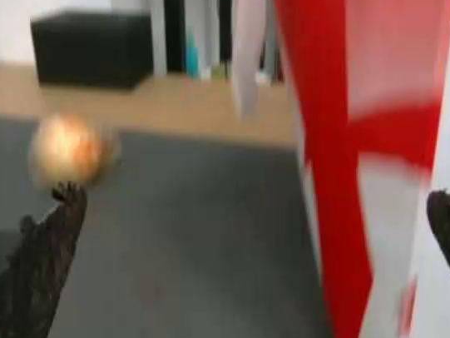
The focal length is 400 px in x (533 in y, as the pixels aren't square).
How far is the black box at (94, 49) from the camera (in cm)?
77.6
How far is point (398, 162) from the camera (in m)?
0.198
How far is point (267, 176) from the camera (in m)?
0.504
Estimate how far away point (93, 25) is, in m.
0.765
